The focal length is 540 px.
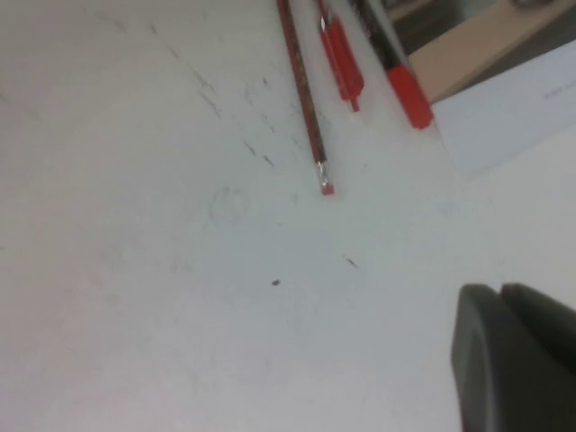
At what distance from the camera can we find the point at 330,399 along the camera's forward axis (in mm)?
328

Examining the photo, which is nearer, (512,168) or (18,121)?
(18,121)

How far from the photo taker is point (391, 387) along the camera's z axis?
1.107 feet

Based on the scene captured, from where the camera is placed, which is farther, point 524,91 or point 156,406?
point 524,91

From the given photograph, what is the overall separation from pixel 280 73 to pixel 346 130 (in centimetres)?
5.4

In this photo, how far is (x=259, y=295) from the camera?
0.321 m

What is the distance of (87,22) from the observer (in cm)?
31.1

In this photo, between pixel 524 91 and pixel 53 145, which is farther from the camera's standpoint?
pixel 524 91

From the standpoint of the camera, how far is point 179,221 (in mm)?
313

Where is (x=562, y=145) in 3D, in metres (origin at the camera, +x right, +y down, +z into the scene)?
(0.195, -0.053, 0.379)

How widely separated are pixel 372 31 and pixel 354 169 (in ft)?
0.297

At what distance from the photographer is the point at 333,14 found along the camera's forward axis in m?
0.343

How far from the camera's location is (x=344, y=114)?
0.343 metres

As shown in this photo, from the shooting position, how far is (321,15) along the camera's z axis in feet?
1.122

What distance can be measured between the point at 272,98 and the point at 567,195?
0.704 feet

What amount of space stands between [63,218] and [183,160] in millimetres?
73

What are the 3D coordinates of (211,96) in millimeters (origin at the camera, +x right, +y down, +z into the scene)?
(-41, -75, 324)

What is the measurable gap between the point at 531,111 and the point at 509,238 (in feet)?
0.296

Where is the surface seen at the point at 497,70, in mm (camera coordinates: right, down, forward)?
(147, -103, 371)

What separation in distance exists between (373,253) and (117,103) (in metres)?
0.177

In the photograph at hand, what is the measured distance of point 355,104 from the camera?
341mm
